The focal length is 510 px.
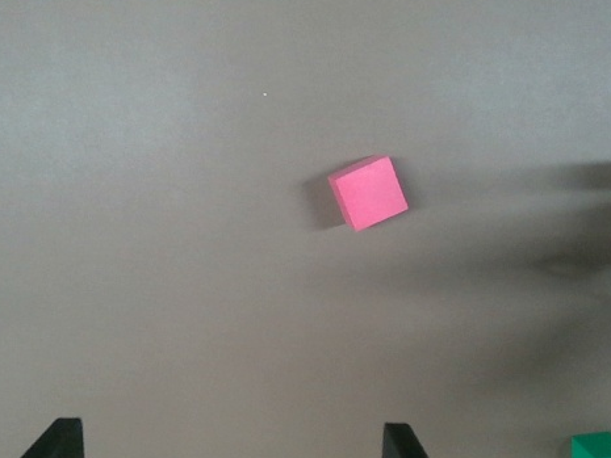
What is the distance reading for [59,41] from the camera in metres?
0.538

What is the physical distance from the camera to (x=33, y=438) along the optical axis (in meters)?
0.611

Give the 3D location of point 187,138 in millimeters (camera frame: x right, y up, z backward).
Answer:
(-132, 101, -566)

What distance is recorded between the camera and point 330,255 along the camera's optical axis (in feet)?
1.971

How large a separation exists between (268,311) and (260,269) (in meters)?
0.053

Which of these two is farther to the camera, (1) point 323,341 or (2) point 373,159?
(1) point 323,341

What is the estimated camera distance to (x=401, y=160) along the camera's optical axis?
23.20 inches

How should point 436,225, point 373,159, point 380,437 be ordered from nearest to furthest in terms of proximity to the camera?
point 373,159 → point 436,225 → point 380,437

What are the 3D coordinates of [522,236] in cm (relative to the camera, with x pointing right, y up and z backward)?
(25.2, -1.0, -61.5)

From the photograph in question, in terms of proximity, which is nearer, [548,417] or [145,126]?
[145,126]

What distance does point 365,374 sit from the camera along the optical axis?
0.630m

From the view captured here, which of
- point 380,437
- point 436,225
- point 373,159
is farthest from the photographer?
point 380,437

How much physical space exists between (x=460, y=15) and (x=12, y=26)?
1.572ft

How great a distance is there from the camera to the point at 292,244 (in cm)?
59.5

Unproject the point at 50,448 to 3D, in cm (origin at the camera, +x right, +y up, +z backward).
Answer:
(-6.6, -5.7, -12.3)

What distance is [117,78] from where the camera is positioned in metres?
0.549

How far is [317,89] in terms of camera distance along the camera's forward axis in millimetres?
569

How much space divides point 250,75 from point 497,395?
1.613ft

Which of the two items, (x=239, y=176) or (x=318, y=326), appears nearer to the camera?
(x=239, y=176)

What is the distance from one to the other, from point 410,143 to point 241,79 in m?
0.201

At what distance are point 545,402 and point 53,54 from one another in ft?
2.353

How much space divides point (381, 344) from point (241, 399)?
0.188 m

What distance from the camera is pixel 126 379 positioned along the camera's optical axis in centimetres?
60.7
